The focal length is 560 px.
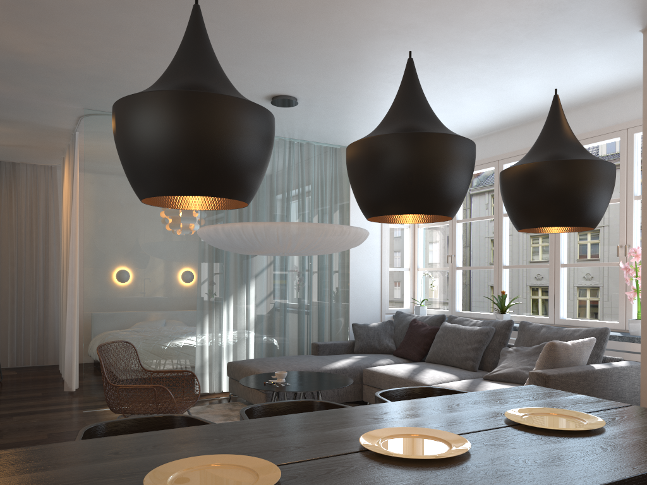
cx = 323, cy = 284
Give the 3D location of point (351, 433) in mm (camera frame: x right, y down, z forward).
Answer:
(98, 522, 1954)

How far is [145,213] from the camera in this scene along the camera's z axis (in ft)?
17.7

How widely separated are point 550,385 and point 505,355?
1149 millimetres

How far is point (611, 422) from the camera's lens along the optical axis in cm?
213

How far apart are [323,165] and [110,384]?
343cm

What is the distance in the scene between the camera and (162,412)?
4.30 metres

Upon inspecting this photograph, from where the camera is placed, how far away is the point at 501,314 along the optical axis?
5.45 m

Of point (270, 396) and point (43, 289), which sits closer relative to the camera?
point (270, 396)

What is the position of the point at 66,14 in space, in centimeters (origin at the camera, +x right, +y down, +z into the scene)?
(-152, -160, 331)

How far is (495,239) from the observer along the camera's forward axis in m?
5.81

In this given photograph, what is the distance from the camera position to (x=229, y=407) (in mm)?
5308

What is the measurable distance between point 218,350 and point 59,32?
3.23m

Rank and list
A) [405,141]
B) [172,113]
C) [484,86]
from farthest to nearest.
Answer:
[484,86] → [405,141] → [172,113]

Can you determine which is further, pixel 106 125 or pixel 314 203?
pixel 314 203

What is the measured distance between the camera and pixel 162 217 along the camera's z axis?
547 cm

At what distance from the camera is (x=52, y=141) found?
20.9 ft

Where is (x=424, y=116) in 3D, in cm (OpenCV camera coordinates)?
(31, -51, 170)

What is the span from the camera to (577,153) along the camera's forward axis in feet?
6.54

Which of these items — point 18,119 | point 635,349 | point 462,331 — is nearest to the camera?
point 635,349

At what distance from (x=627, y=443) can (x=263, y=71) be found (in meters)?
3.49

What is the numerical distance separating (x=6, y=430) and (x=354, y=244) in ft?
10.5

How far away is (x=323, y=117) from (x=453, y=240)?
2087mm

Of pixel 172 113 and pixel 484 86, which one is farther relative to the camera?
pixel 484 86
